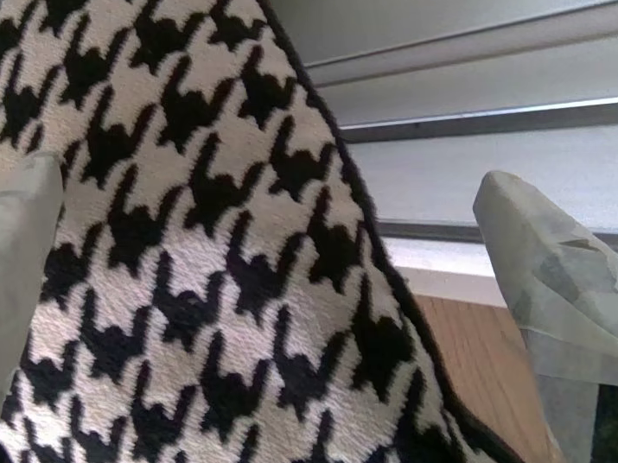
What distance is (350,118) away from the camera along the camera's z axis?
0.747ft

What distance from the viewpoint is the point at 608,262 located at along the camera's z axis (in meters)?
0.099

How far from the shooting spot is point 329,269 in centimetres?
12.6

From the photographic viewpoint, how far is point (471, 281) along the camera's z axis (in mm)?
234

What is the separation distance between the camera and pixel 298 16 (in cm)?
21.5

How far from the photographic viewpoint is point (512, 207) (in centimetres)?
11.3

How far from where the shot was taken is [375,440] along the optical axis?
12.1 cm

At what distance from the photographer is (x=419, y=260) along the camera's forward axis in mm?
228
